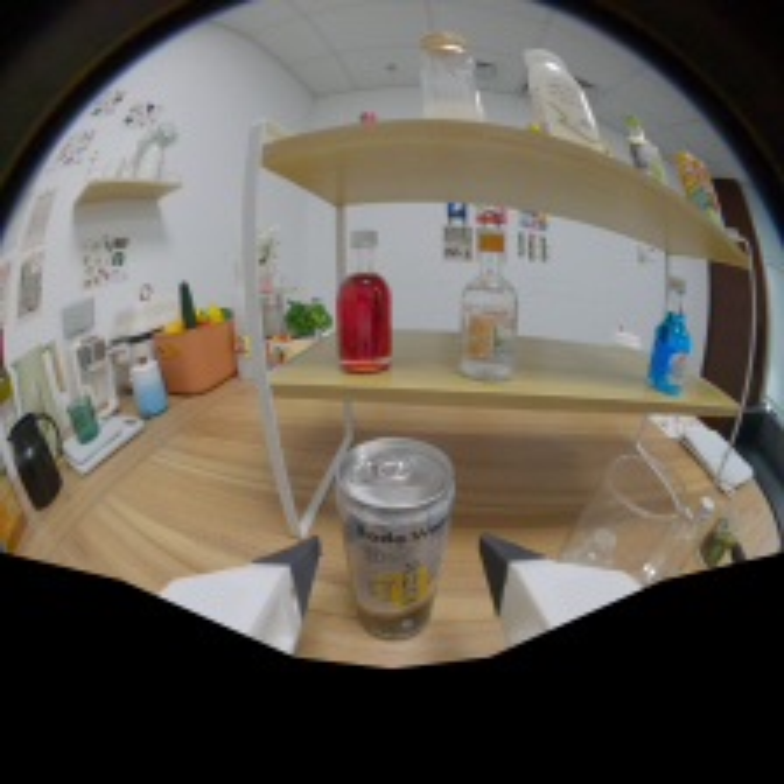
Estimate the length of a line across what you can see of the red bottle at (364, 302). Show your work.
Real span ~ 3.5 cm
Endpoints: (337, 302), (390, 302)
Span in the image = 390 - 337 = 53 px
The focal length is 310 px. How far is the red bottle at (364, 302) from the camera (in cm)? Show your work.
Depth = focal length * real span / span in the image = 310 * 3.5 / 53 = 20.5 cm
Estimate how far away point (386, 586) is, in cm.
12.8
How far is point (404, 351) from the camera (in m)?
0.273
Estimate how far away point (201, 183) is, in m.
0.786
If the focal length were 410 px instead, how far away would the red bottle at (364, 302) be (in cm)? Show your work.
Depth = focal length * real span / span in the image = 410 * 3.5 / 53 = 27.1 cm
